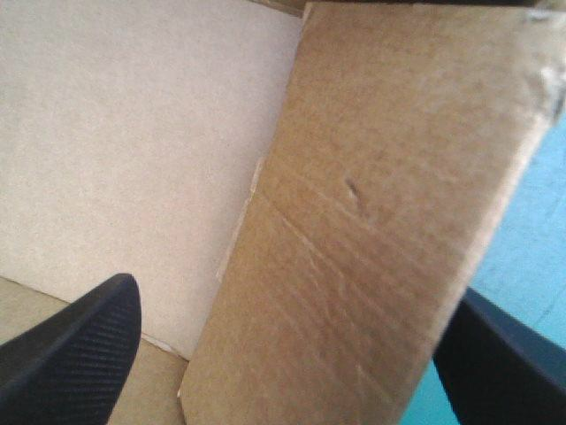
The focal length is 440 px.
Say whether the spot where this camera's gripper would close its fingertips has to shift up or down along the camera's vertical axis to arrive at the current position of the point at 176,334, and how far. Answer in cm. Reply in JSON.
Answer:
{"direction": "down", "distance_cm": 4.2}

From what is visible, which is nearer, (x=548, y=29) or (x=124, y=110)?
(x=548, y=29)

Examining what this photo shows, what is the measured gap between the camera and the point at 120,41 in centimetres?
20.2

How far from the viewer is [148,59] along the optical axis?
0.202 metres

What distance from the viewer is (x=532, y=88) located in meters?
0.085

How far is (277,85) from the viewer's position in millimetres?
195

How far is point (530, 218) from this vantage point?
190 mm

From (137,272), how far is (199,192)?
0.181 ft

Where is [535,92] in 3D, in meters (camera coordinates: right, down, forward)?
(0.049, -0.019, 0.085)

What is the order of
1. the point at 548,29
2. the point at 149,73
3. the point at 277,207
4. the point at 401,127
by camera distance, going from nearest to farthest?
the point at 548,29 → the point at 401,127 → the point at 277,207 → the point at 149,73

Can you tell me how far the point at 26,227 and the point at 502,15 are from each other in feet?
0.765

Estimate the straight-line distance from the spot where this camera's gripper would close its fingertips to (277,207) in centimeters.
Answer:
4.6

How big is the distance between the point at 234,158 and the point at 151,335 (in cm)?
10.6

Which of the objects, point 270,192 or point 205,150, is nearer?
point 270,192

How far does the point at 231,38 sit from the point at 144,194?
0.085 meters

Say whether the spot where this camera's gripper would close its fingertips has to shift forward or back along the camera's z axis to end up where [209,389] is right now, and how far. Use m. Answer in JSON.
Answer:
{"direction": "forward", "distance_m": 0.060}

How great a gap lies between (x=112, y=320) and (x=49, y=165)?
0.147 metres

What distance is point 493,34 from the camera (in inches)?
3.70

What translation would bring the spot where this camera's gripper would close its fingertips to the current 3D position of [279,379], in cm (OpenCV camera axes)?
(-0.2, 2.8, 1.9)

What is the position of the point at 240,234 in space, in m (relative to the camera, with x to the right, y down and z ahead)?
(-0.018, 0.018, 0.185)

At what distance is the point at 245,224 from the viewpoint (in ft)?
0.594

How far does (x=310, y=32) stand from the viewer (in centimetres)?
15.9

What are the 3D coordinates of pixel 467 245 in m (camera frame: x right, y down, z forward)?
(0.039, 0.011, 0.092)

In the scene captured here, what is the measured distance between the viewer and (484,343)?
9.5 centimetres

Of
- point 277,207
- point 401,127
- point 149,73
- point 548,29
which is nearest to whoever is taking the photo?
point 548,29

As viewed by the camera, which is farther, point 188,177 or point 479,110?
point 188,177

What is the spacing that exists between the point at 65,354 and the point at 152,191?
13.7 centimetres
